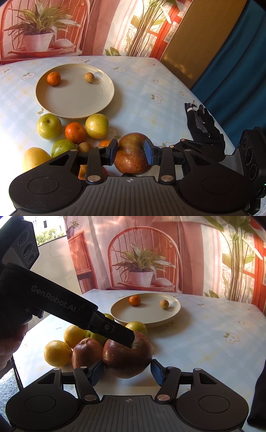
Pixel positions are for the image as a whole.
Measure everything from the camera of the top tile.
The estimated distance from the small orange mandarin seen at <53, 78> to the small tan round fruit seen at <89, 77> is 93 millimeters.
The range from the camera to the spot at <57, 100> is 244 millimeters.
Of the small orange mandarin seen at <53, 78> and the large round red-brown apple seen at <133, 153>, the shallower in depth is the large round red-brown apple.
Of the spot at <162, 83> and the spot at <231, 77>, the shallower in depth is the spot at <162, 83>.
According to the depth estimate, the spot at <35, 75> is 271 millimeters from the camera.
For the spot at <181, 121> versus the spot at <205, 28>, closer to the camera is the spot at <181, 121>.
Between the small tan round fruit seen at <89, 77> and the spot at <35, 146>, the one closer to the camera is the spot at <35, 146>.
